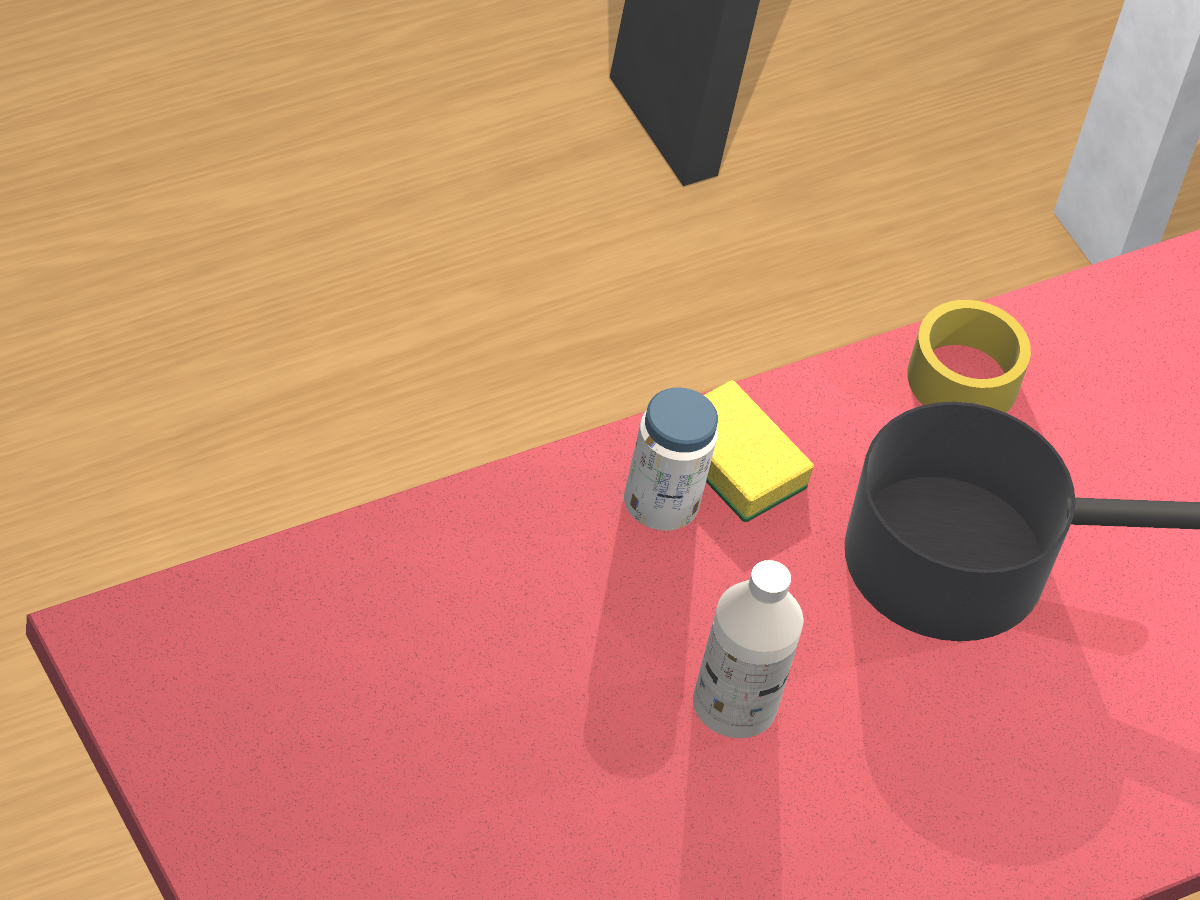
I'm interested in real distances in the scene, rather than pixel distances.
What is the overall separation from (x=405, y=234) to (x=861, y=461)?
142.8cm

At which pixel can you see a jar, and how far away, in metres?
(671, 459), 3.250 metres

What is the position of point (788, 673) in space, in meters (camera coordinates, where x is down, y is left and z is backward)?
(0.171, -0.144, -3.181)

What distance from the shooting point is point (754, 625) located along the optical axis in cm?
311.6

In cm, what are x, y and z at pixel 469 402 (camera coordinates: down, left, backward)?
(-5.2, 14.4, -459.7)

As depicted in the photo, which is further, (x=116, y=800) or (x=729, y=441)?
(x=729, y=441)

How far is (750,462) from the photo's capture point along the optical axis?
3343 millimetres

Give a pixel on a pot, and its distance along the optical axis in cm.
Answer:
(971, 520), 337.3 cm

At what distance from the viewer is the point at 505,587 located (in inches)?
128.76

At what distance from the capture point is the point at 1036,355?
11.477 feet

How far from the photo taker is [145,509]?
4.444m

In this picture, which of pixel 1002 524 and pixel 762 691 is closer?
pixel 762 691

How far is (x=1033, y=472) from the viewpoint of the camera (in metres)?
3.344

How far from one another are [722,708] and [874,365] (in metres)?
0.410

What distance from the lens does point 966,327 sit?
3475 mm

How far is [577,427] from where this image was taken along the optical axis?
15.079ft

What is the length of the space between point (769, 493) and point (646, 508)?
103 millimetres

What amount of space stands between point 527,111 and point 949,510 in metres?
1.613

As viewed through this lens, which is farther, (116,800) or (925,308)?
(925,308)
